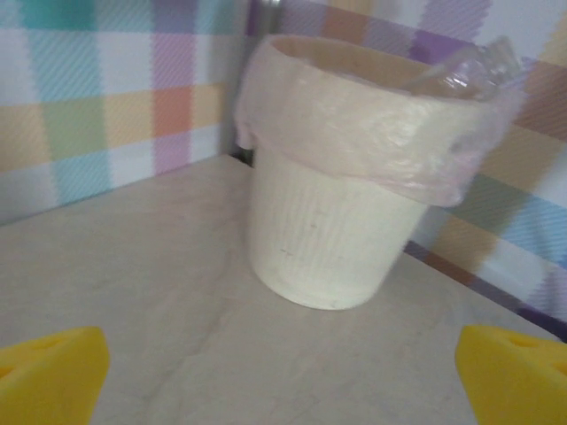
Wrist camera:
Given the surface at (130, 334) and the surface at (81, 135), return the one farther from the camera.
[1] the surface at (81, 135)
[2] the surface at (130, 334)
-> [1] the surface at (81, 135)
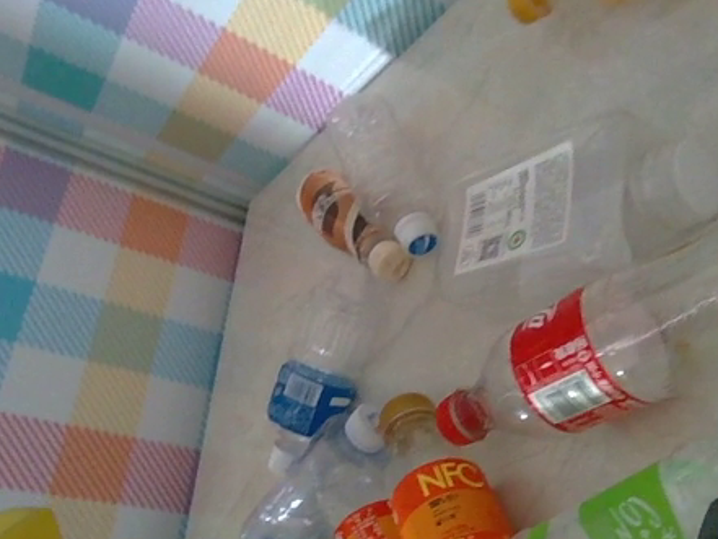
Given the surface at (606, 157) and the surface at (72, 188), return the one farther from the camera.
[1] the surface at (606, 157)
[2] the surface at (72, 188)
-> [2] the surface at (72, 188)
